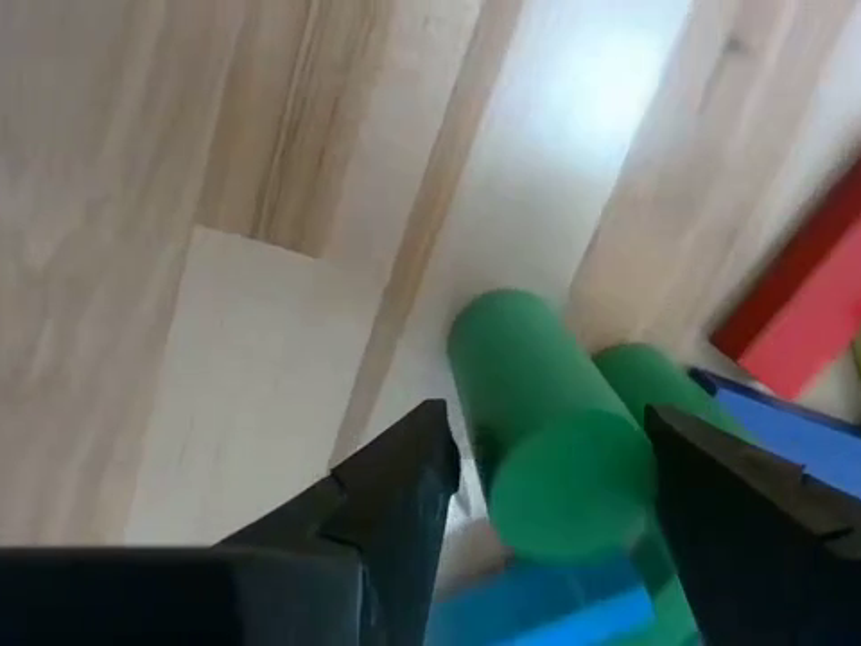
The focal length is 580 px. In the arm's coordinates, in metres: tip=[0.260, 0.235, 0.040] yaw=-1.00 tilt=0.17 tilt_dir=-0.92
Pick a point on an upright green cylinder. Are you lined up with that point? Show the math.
Upright green cylinder: pixel (562, 471)
Where the gripper would land: (553, 424)
Offset right in the picture ~ -0.003 m
Offset up in the picture ~ 0.003 m
Picture right, in the arm's axes = (cos(yaw), sin(yaw)) = (cos(-1.00), sin(-1.00)) = (0.540, -0.841)
Picture up, in the arm's axes = (-sin(yaw), cos(yaw)) = (0.841, 0.540)
Move = offset right * picture right + offset up * picture up = -0.003 * (0.540, -0.841) + 0.003 * (0.841, 0.540) = (0.001, 0.004) m
Target = tip + move = (0.260, 0.235) + (0.001, 0.004) = (0.261, 0.239) m
Length of the move = sqrt(0.001**2 + 0.004**2) = 0.004 m
Lined up (within 0.02 m)? 0.004 < 0.02, so yes
